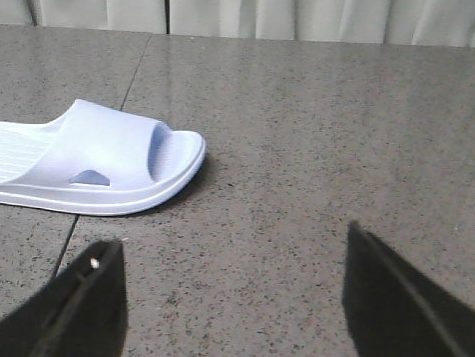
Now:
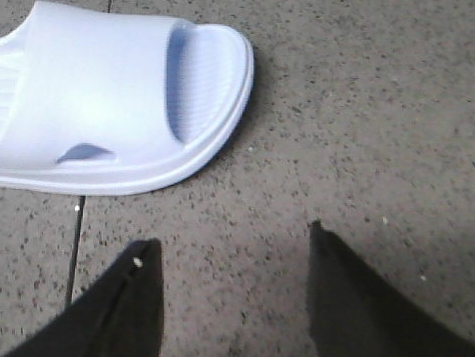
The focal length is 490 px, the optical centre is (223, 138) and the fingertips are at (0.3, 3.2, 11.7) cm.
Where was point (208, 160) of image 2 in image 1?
[168, 197]
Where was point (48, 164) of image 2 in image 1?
[64, 182]
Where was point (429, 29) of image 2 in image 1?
[318, 155]
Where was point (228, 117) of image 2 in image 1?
[185, 171]
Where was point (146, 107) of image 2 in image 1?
[134, 155]
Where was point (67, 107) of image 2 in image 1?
[85, 147]
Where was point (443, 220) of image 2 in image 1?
[318, 244]
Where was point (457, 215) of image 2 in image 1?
[327, 242]
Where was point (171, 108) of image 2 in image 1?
[149, 162]
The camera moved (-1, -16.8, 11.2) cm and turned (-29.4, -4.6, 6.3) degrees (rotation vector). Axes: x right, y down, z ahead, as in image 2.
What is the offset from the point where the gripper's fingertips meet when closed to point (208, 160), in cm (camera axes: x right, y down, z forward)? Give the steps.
Match in image 1: (168, 197)
Lens distortion: small
Without the rotation = (168, 197) rotated by (29.4, 4.6, -6.3) degrees = (198, -60)
Disparity in y = -60 − 160 = -220 px
Pixels from centre = -60 − 138 = -198 px
Depth = (focal length × move down − pixels from centre × move ahead) / disparity = (490 × (-16.8) − (-198) × 11.2) / (-220) = (-8232 − (-2217.6)) / (-220) = -6014.4 / (-220) = 27.3 cm
Right of the camera = (x − centre x) × depth / focal length = (208 − 223) × 27.3 / 490 = -0.8 cm
Down from the camera = (y − centre y) × depth / focal length = (160 − 138) × 27.3 / 490 = 1.2 cm
Offset = (right, down, depth) − fingertips = (-0.8, 1.2, 27.3) − (0.3, 3.2, 11.7) = (-1.1, -2.0, 15.6) cm
If I closed now, would that point be between the fingertips? no
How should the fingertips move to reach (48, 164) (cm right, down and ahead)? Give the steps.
Match in image 1: (64, 182)
Lens distortion: small
Without the rotation = (64, 182) rotated by (29.4, 4.6, -6.3) degrees = (88, -63)
Disparity in y = -63 − 164 = -227 px
Pixels from centre = -63 − 138 = -201 px
Depth = (focal length × move down − pixels from centre × move ahead) / disparity = (490 × (-16.8) − (-201) × 11.2) / (-227) = (-8232 − (-2251.2)) / (-227) = -5980.8 / (-227) = 26.3 cm
Right of the camera = (x − centre x) × depth / focal length = (48 − 223) × 26.3 / 490 = -9.4 cm
Down from the camera = (y − centre y) × depth / focal length = (164 − 138) × 26.3 / 490 = 1.4 cm
Offset = (right, down, depth) − fingertips = (-9.4, 1.4, 26.3) − (0.3, 3.2, 11.7) = (-9.7, -1.8, 14.6) cm
If I closed now, would that point be between the fingertips? no
